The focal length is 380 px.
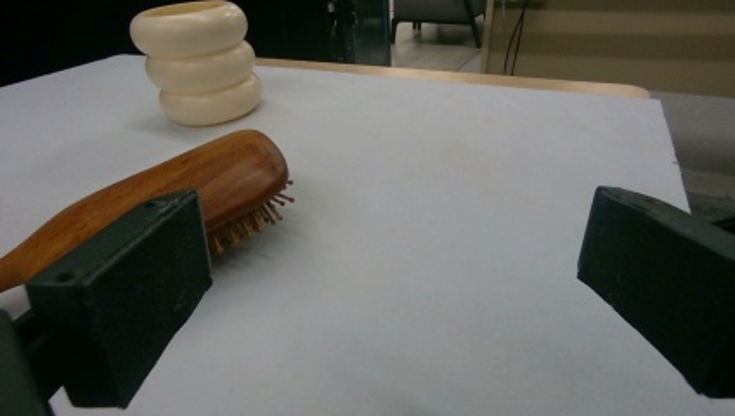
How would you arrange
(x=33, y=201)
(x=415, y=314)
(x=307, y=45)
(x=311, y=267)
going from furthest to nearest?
(x=307, y=45) → (x=33, y=201) → (x=311, y=267) → (x=415, y=314)

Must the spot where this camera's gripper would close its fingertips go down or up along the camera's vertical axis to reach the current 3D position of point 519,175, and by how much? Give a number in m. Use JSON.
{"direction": "up", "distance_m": 0.028}

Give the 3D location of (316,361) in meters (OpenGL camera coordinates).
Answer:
(-0.021, -0.064, -0.157)

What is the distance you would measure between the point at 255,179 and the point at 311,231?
5.3 centimetres

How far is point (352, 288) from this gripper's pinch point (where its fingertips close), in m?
0.084

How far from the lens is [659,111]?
1.059 ft

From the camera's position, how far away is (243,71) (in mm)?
365

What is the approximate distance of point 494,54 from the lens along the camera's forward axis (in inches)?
57.33

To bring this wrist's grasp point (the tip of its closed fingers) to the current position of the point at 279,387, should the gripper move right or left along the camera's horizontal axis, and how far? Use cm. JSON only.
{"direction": "left", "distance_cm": 4.3}

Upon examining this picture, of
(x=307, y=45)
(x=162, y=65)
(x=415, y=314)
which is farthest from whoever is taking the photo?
(x=307, y=45)

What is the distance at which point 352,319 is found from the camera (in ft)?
0.566

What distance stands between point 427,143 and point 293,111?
0.155 metres

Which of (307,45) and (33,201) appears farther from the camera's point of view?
(307,45)

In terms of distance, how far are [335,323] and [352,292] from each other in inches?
0.78

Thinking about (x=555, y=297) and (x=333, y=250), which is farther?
(x=333, y=250)

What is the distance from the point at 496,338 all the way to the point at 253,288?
0.119 m

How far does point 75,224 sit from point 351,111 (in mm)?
255

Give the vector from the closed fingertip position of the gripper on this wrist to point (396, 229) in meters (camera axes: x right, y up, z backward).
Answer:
(0.008, -0.006, -0.111)

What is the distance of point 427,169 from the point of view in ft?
0.906

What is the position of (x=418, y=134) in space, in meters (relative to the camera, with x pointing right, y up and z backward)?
(0.044, 0.063, -0.324)

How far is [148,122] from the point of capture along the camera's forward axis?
39.5cm

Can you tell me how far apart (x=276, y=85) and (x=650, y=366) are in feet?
1.453

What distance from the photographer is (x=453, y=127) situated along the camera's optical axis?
32.8 cm

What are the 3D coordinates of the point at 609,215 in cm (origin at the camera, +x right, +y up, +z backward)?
(5.4, -0.2, -8.4)

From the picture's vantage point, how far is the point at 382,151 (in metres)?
0.304

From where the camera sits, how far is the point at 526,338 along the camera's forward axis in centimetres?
15.6

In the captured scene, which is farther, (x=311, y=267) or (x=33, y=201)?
(x=33, y=201)
